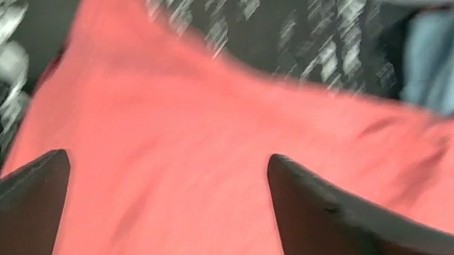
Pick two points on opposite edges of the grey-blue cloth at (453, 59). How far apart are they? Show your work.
True size ≈ 11.3 cm
Edge pixels: (453, 12), (453, 113)
Size in the image = 113 - 12 = 101 px
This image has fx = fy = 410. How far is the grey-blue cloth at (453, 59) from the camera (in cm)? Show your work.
Distance = focal length × true size / size in the image = 410 × 11.3 / 101 = 45.9 cm
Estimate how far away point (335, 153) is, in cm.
41.2
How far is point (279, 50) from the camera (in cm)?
39.4
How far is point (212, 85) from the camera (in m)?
0.354
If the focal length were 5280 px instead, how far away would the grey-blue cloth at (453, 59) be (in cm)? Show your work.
Distance = focal length × true size / size in the image = 5280 × 11.3 / 101 = 590.7 cm
